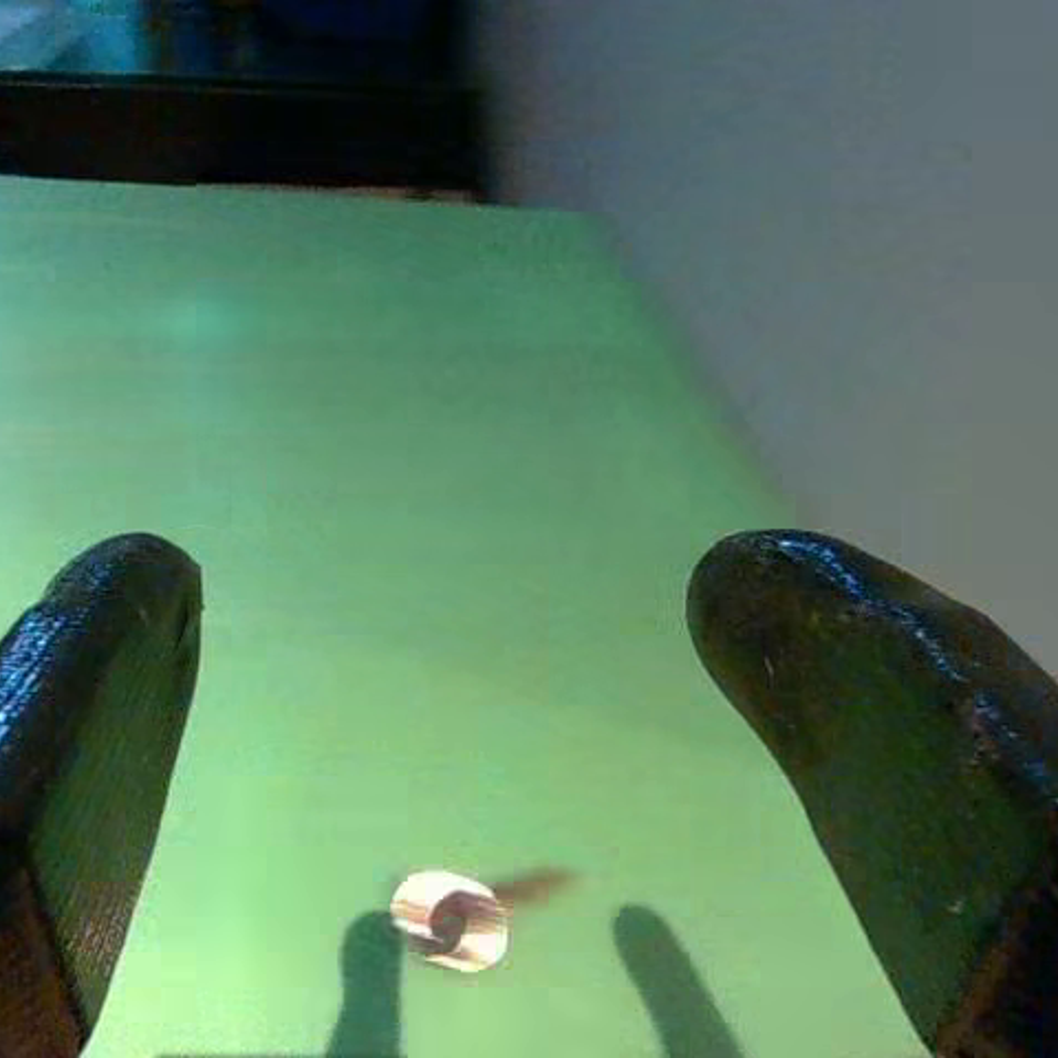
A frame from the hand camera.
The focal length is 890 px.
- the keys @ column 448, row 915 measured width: 3.0 cm
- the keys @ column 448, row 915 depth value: 24.2 cm
